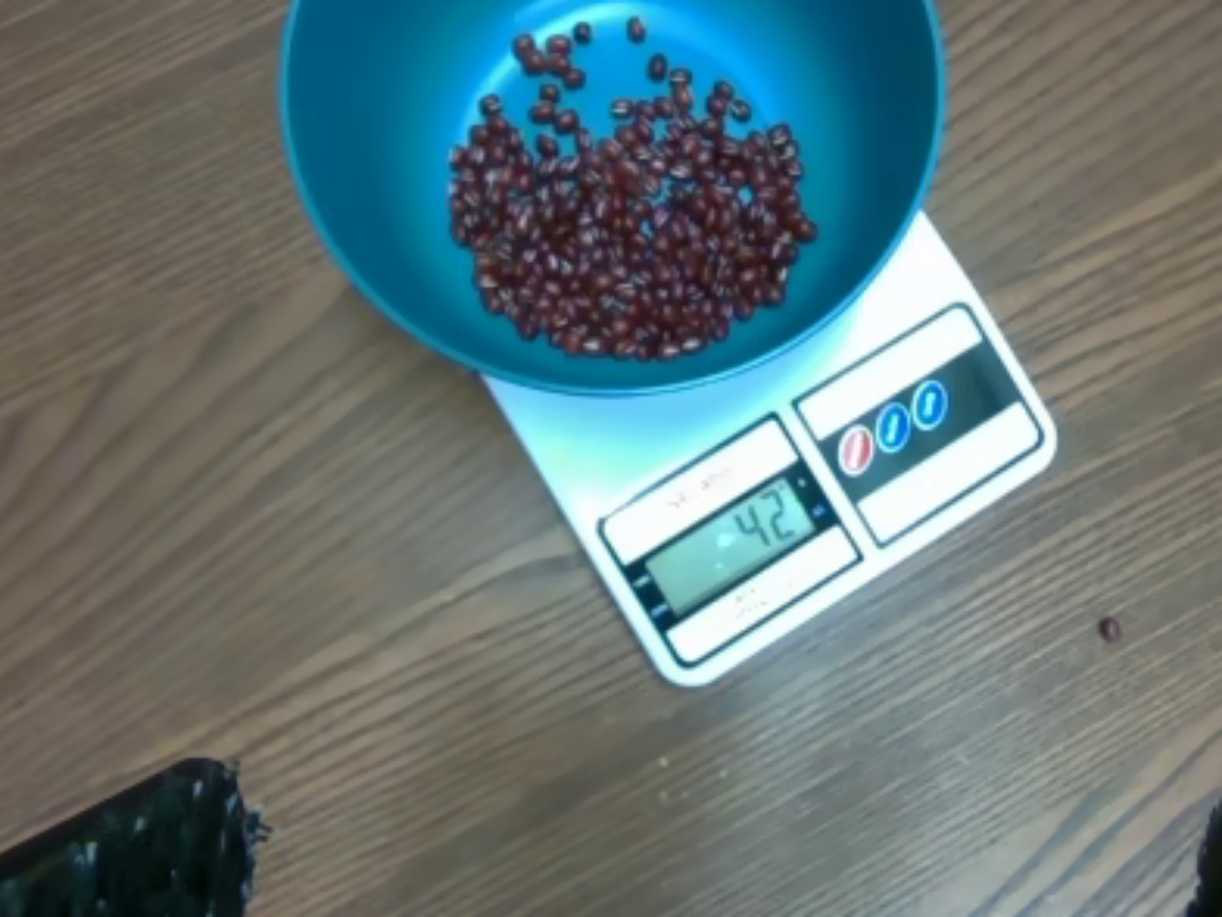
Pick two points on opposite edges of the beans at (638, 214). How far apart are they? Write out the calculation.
Actual size ≈ 10.3 cm
Endpoints: (470, 254), (798, 176)
Size in the image = √((798 - 470)² + (254 - 176)²) = 337 px
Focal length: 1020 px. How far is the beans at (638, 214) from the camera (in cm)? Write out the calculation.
Distance = focal length · actual size / size in the image = 1020 · 10.3 / 337 = 31.2 cm
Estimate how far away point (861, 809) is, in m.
0.329
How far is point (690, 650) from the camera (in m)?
0.318
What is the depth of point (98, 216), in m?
0.346
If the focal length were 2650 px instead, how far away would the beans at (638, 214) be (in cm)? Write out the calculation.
Distance = focal length · actual size / size in the image = 2650 · 10.3 / 337 = 81.0 cm
